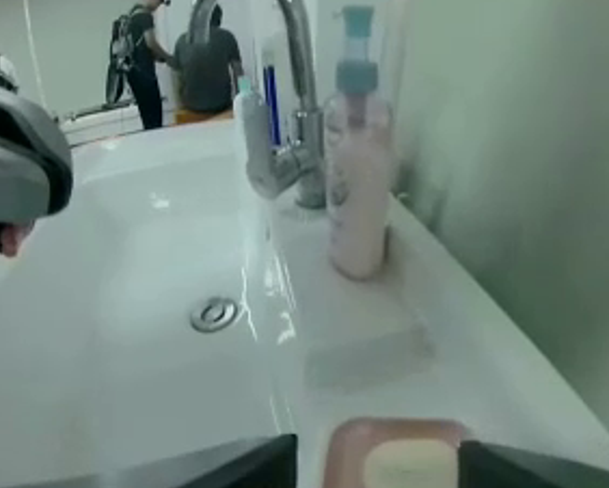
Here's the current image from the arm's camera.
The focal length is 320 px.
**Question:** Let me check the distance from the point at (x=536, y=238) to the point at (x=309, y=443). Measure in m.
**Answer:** 0.330 meters

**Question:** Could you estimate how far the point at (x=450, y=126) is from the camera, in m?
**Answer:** 0.448 meters

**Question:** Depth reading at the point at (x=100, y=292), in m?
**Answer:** 0.501 meters

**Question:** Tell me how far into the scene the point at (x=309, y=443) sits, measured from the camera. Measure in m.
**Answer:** 0.171 meters

